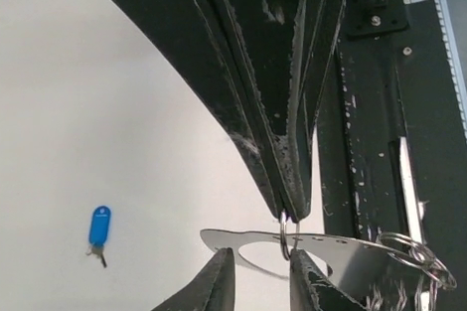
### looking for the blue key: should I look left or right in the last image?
left

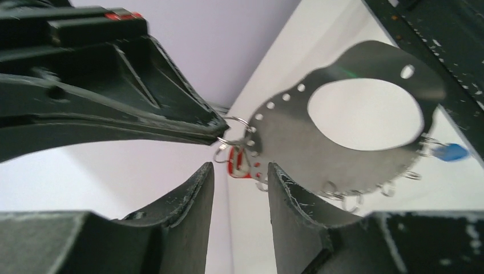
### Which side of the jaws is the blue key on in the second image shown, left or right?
right

